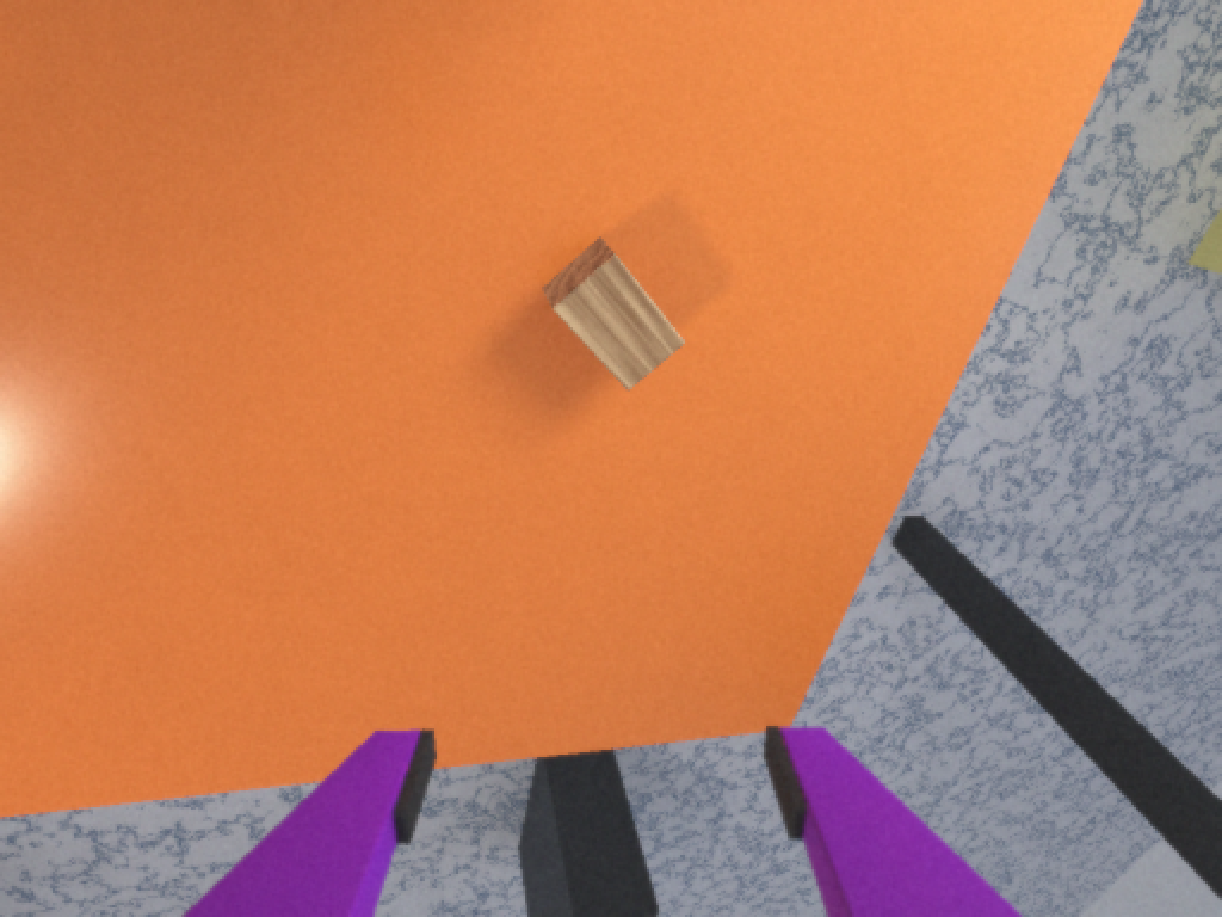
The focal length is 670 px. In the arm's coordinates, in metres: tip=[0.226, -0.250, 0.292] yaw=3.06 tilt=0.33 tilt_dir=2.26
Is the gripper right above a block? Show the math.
Block: at (612, 314)
Going straight down, the gripper lands at: (462, 229)
Gap right in the image ≈ 0.071 m
Gap up in the image ≈ -0.038 m
Image right, in the arm's axes = (cos(yaw), sin(yaw)) = (cos(3.06), sin(3.06)) = (-0.997, 0.082)
Image up, in the arm's axes = (-sin(yaw), cos(yaw)) = (-0.082, -0.997)
Move = gap right · image right + gap up · image up = 0.071 · (-0.997, 0.082) + (-0.038) · (-0.082, -0.997) = (-0.068, 0.044) m
New position = tip + move = (0.226, -0.250) + (-0.068, 0.044) = (0.158, -0.206) m
Distance to move = √((-0.068)² + 0.044²) = 0.081 m
Lined up (within 0.02 m)? 0.081 ≥ 0.02, so no
